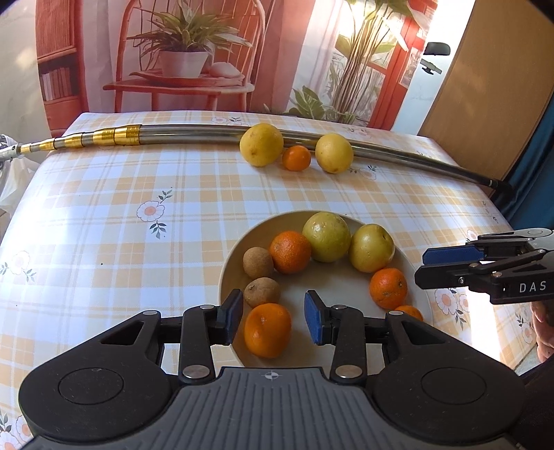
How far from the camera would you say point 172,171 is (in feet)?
0.995

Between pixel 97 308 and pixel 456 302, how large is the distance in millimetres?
384

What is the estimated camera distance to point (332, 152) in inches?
13.09

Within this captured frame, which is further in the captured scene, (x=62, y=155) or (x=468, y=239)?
(x=468, y=239)

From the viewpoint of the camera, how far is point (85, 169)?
27.7cm

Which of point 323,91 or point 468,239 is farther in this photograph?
point 323,91

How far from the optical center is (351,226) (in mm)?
263

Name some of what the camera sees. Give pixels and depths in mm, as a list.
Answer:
- beige plate (229, 263): 201 mm
- checked tablecloth (121, 214): 244 mm
- small orange (297, 157): 331 mm
- long metal pole (194, 131): 334 mm

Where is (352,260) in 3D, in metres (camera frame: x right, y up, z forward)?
(0.077, -0.025, 0.239)

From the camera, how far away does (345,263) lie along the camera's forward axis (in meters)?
0.253

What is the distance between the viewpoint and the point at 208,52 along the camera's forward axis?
1.867 ft

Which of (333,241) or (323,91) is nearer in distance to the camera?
(333,241)

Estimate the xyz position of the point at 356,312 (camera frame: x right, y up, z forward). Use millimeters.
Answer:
(35, -32, 98)

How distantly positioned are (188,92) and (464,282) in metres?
0.782

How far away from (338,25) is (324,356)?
30.46 inches

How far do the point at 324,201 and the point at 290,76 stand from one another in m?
0.544

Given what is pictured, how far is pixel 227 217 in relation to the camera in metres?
0.271

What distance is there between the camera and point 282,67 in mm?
640
